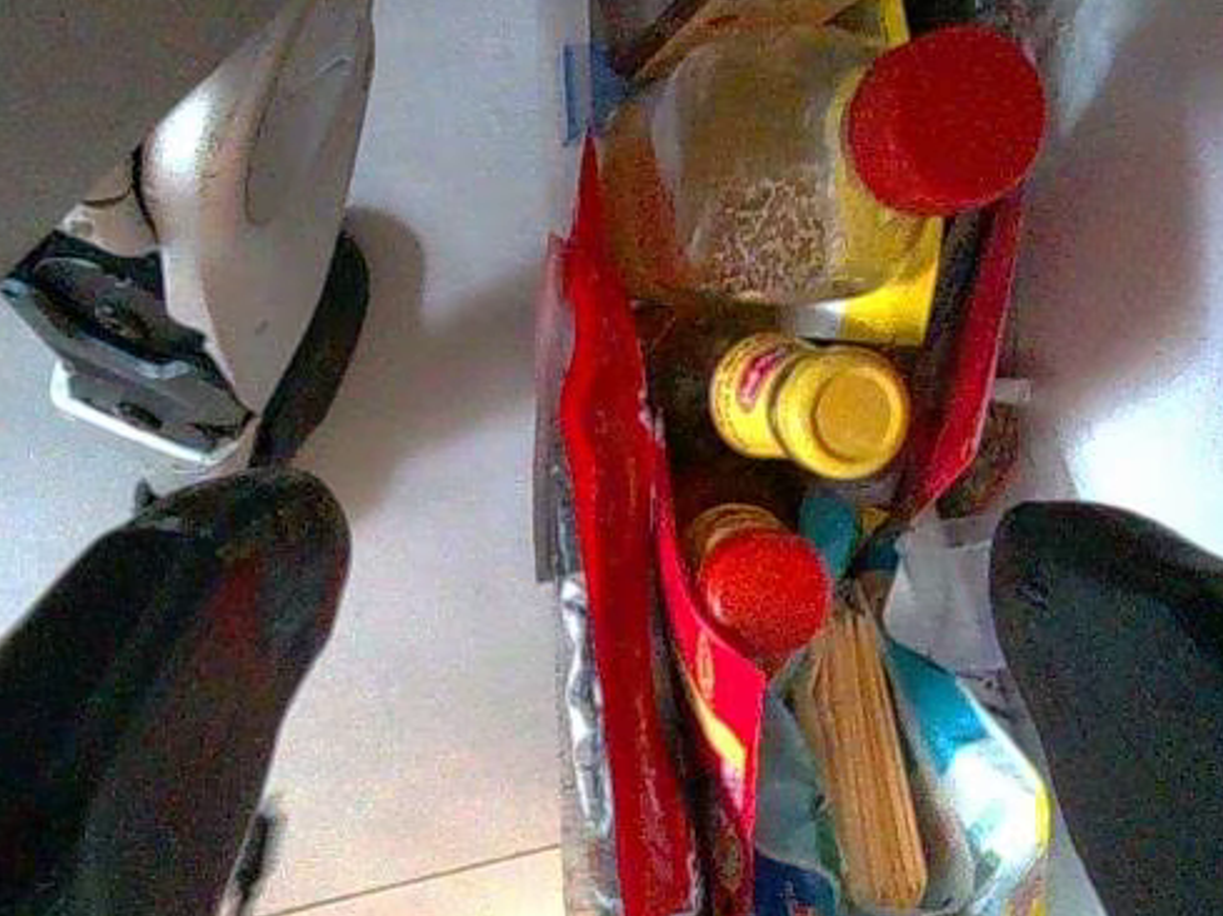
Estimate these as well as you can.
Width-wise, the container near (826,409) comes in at 3 cm.
